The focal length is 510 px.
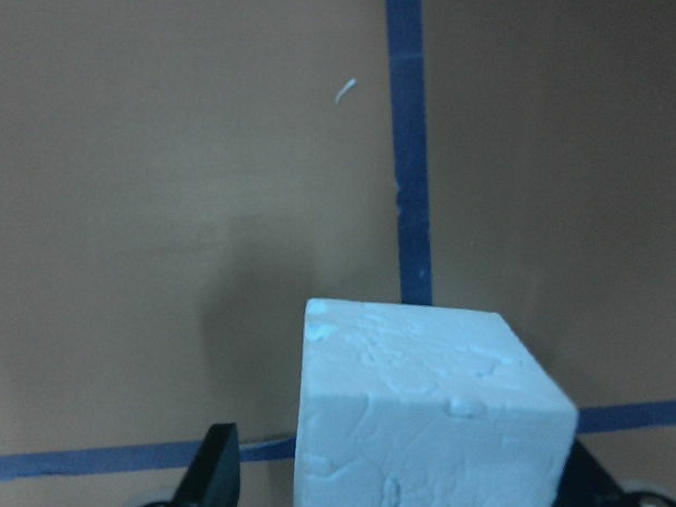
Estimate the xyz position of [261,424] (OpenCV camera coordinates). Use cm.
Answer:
(-2.6, 5.8, 17.4)

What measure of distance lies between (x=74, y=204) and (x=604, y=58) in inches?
6.35

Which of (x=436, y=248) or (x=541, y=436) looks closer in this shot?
(x=541, y=436)

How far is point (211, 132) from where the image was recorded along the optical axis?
14.9cm

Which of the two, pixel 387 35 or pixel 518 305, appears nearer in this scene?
pixel 387 35

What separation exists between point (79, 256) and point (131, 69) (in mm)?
59

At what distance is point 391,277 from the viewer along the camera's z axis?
0.16 metres

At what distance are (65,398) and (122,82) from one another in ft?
0.34

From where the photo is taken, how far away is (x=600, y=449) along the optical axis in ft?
0.59

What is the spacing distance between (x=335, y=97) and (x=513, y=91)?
5.2cm

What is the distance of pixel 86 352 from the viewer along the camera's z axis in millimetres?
166

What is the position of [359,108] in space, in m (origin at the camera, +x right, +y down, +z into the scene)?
(0.006, -0.042, 0.148)

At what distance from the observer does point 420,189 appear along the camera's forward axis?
0.505 ft

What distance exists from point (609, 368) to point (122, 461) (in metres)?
0.17

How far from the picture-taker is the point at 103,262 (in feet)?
0.52

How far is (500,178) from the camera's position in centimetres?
15.4

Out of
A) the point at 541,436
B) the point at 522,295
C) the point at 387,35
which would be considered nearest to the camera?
the point at 541,436

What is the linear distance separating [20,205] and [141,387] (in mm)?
68

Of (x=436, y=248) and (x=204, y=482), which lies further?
(x=436, y=248)

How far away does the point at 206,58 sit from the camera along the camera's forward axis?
144mm

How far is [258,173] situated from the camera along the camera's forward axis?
15.2 centimetres

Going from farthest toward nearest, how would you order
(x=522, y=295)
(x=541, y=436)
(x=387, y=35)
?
(x=522, y=295), (x=387, y=35), (x=541, y=436)

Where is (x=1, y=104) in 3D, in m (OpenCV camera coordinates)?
(-0.096, -0.043, 0.146)
